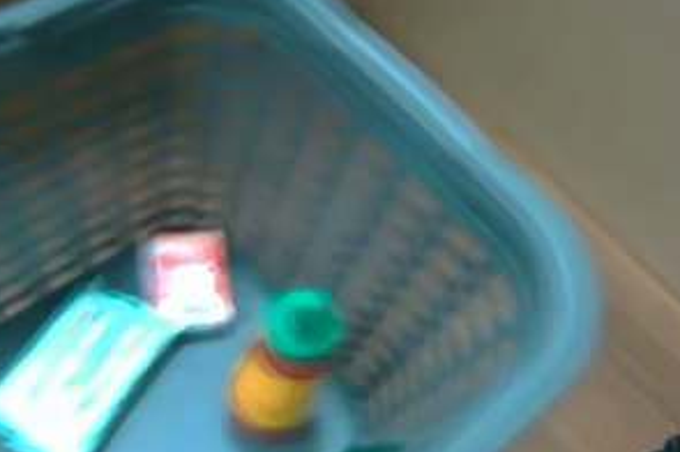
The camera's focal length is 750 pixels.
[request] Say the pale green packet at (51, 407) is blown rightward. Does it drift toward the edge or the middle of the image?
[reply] The middle.
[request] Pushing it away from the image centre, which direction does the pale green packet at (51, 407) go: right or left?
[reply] Left.
